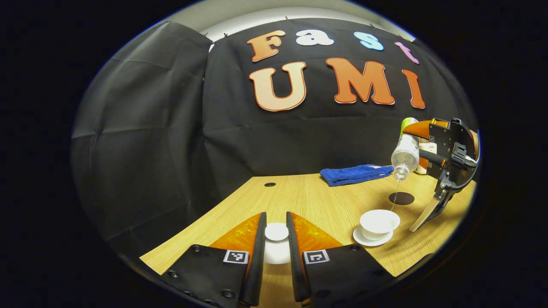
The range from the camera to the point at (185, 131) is 0.523 m.
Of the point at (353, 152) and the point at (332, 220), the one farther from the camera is the point at (353, 152).
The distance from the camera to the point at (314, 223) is 0.303 m.
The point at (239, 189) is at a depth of 0.603 m.
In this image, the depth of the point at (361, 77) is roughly 0.490 m.
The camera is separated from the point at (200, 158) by 0.644 m.
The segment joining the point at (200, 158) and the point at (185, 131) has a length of 0.186 m.
